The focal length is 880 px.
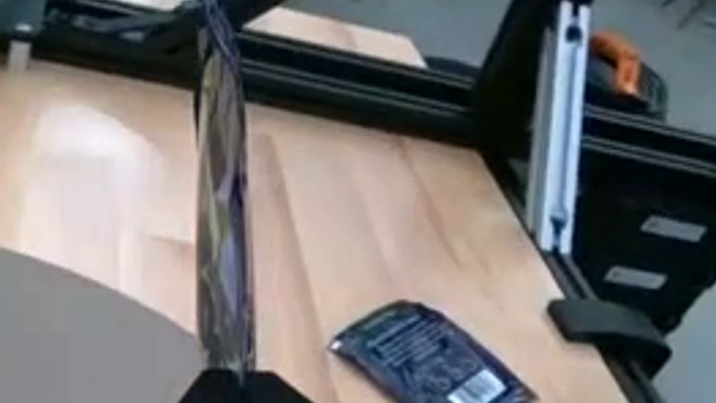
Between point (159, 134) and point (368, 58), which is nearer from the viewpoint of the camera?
point (159, 134)

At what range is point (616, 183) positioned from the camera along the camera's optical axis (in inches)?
25.37

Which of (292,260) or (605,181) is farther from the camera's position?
(605,181)

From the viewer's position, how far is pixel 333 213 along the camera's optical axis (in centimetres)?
48.3

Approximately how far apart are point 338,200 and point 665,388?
1753 millimetres

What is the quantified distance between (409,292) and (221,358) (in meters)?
0.340

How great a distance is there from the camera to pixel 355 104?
0.584 m

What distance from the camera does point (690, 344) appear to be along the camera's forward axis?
2.275 meters

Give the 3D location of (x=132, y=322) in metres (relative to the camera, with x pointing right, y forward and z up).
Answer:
(-0.092, 0.350, -0.049)

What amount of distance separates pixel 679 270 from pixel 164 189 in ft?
1.360

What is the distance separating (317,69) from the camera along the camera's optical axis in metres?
0.613

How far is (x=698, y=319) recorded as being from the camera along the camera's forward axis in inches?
94.25

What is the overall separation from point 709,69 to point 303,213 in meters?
3.340

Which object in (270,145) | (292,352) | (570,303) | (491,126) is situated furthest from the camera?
(491,126)

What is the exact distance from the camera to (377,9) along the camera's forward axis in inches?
126.75

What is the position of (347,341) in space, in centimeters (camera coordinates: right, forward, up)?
(-0.6, 38.8, -6.1)

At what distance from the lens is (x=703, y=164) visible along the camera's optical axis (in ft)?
2.226

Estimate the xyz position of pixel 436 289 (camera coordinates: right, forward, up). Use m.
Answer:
(0.037, 0.457, -0.045)

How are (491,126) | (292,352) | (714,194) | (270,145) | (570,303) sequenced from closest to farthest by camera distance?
(292,352), (570,303), (270,145), (491,126), (714,194)

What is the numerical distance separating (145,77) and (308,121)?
0.352ft

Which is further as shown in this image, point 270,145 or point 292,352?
point 270,145

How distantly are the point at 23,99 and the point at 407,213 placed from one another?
0.224 meters

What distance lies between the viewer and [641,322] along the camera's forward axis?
19.06 inches
